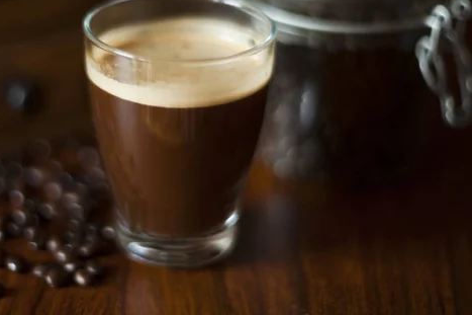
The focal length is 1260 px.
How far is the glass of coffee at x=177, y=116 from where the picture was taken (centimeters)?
41.1 cm, roughly.
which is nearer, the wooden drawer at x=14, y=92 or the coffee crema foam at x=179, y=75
the coffee crema foam
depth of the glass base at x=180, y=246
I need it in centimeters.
About 43.4 cm from the camera.
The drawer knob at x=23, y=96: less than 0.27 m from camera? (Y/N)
N
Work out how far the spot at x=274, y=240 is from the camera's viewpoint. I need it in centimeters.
Roughly 44.8 cm.
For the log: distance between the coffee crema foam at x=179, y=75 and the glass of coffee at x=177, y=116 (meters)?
They're about 0.014 m apart.
